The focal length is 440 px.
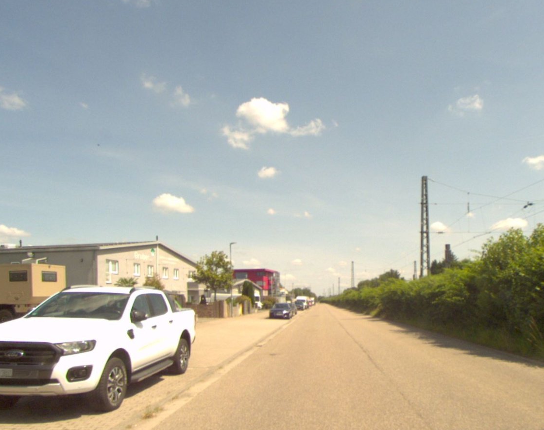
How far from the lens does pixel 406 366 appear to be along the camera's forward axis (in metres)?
9.95

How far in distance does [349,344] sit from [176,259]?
40.8m

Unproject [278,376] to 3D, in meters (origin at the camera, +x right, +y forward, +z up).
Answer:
(0.16, 9.34, -3.55)

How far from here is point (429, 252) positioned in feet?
109

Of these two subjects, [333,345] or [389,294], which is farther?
[389,294]

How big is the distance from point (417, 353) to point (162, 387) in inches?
290

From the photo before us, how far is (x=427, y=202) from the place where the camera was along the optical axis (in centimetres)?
3407

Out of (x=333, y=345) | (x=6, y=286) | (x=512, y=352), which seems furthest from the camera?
(x=6, y=286)

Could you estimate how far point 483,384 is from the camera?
746 centimetres

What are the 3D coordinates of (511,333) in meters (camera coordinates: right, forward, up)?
(6.40, 10.82, -3.07)

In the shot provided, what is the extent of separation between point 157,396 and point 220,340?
33.2 ft

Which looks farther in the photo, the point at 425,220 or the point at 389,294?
the point at 425,220

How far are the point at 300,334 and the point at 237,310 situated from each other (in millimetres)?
20755

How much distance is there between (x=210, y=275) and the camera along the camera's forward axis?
37114mm

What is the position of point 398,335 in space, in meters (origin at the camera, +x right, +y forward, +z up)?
(5.48, 18.05, -5.16)

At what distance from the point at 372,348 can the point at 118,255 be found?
3444 centimetres

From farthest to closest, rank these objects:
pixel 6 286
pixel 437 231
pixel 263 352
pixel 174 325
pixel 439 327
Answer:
pixel 437 231 > pixel 6 286 > pixel 439 327 > pixel 263 352 > pixel 174 325

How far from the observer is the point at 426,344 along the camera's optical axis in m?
14.6

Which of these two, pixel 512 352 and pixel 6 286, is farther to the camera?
pixel 6 286

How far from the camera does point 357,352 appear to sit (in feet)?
42.7

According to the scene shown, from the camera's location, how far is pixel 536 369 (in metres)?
8.43

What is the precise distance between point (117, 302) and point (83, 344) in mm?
1616

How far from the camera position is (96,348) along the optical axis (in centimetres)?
669
